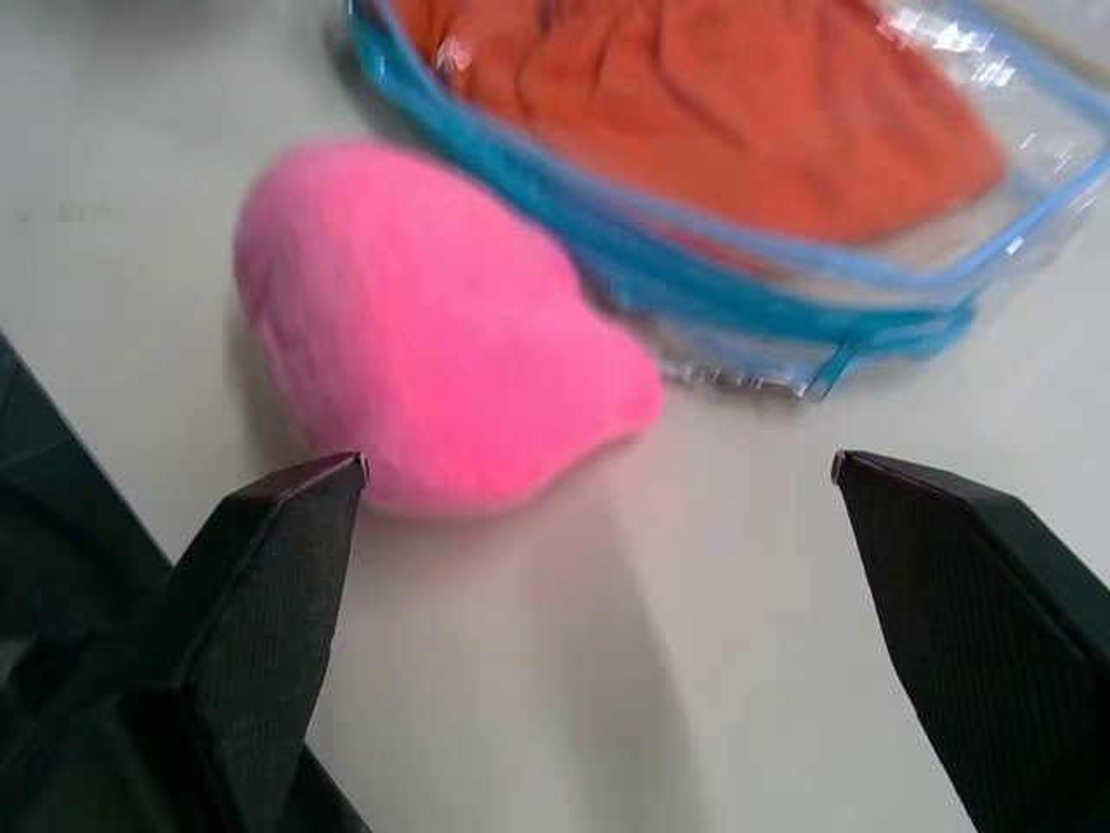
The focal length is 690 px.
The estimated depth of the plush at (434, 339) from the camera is 0.118 meters.
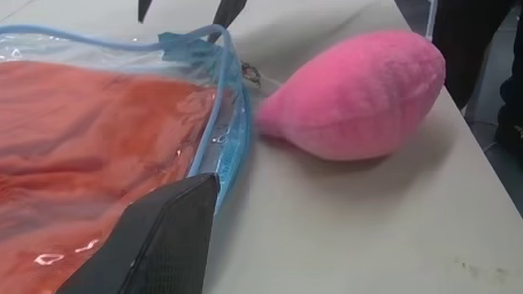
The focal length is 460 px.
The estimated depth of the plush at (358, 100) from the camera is 0.204 meters.
